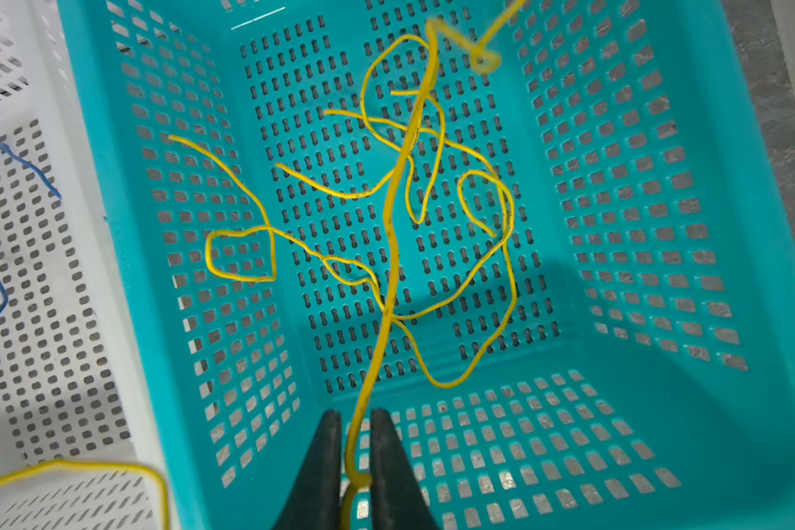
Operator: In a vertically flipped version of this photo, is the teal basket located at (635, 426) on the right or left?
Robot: right
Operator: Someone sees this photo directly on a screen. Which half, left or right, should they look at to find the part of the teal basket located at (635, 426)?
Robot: right
